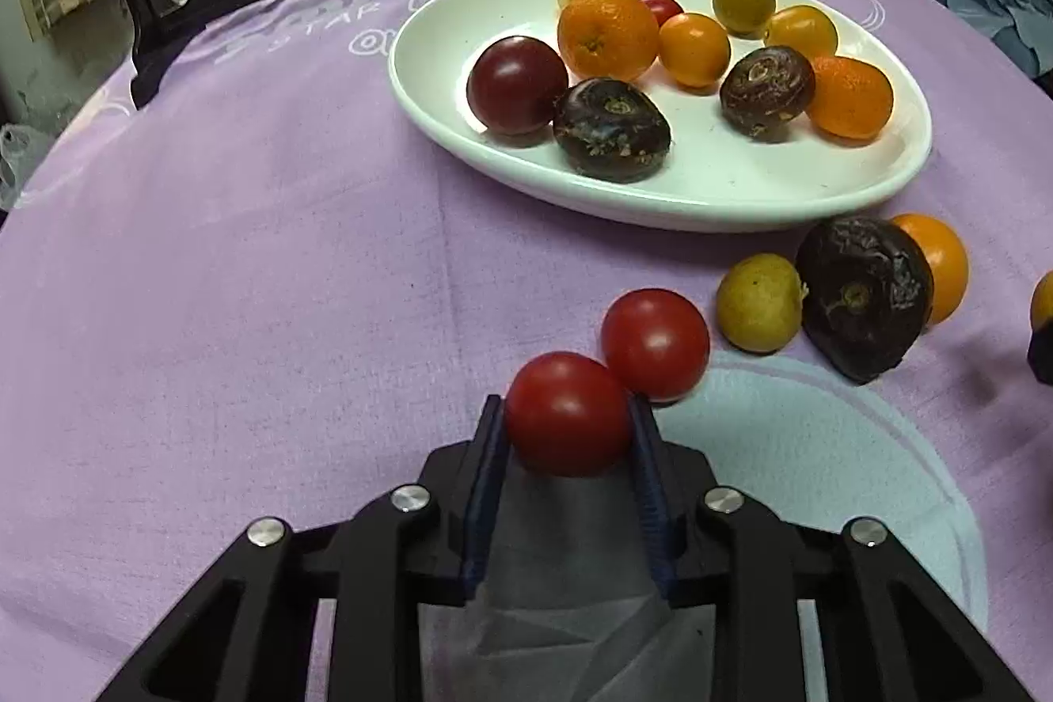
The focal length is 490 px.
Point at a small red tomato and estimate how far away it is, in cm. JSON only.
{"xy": [566, 411], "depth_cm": 10.4}
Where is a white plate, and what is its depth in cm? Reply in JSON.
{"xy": [720, 180], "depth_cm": 17.1}
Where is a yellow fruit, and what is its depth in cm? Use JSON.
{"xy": [760, 294], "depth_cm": 12.5}
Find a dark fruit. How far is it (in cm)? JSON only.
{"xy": [865, 272], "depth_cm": 11.1}
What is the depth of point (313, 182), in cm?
18.6
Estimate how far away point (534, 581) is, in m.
0.102
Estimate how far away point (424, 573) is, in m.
0.066
